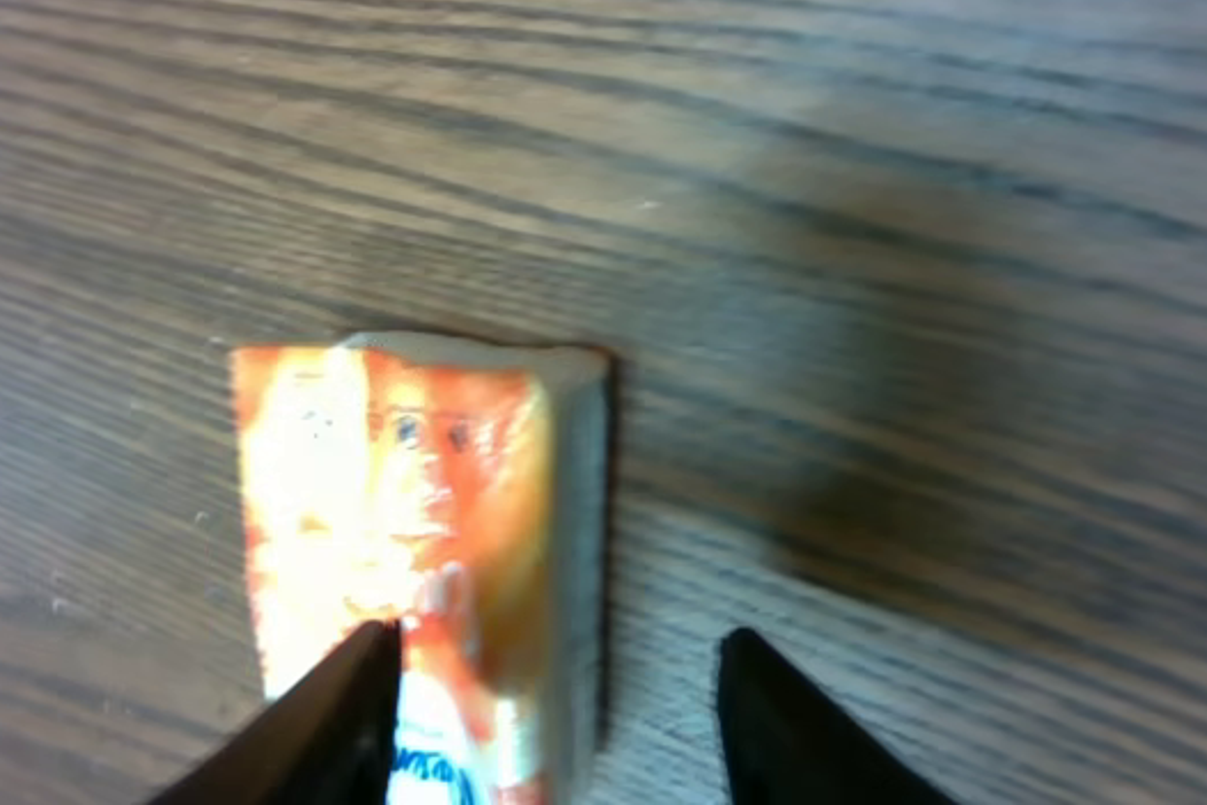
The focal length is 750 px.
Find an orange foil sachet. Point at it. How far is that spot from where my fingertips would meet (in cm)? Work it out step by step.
Where the fingertips would meet: pixel (563, 662), depth ≈ 9.5 cm
Orange foil sachet: pixel (425, 436), depth ≈ 10.0 cm
Forward = object depth - fingertip depth = 10.0 - 9.5 = 0.5 cm
Right of the fingertips ≈ -1.8 cm
Down from the fingertips ≈ -2.8 cm
Total distance = √(forward² + right² + down²) = √(0.5² + (-1.8)² + (-2.8)²) = 3.4 cm
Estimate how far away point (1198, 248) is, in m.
0.085
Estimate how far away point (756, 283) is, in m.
0.104
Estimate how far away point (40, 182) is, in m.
0.151
